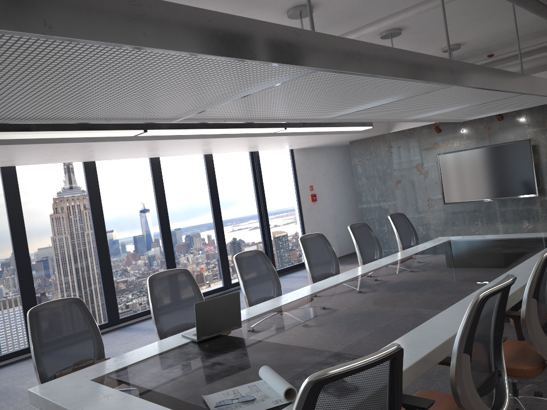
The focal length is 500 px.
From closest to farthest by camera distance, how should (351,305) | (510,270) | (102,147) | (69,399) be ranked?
(69,399)
(351,305)
(510,270)
(102,147)

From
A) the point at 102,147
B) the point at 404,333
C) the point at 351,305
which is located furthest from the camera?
the point at 102,147

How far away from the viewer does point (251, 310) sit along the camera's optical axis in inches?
164

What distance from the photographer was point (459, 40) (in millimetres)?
6652

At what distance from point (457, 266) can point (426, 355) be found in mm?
2351

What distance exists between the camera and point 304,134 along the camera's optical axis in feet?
26.5

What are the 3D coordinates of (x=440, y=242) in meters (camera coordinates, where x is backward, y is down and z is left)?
(-6.42, 0.48, -2.15)

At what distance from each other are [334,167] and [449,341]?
9045 mm

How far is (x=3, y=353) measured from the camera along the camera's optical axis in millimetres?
6411

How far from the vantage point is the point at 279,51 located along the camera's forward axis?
91.7 inches

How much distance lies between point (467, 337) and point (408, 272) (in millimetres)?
2681

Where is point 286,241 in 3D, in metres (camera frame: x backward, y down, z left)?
(-10.32, 0.76, -0.27)

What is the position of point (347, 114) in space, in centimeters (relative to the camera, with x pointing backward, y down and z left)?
(-460, -84, -69)

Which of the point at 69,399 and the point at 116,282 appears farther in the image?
the point at 116,282

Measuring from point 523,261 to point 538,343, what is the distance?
5.94 feet

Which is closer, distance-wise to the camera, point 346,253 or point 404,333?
point 404,333

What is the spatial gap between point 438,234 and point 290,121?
6115 millimetres

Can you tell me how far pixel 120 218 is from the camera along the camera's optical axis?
305 inches

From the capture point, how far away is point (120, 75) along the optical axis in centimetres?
220

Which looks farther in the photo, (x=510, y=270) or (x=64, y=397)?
(x=510, y=270)

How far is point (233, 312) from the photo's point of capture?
11.8 ft

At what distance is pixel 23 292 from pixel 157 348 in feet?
13.4

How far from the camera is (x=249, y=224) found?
9.69m
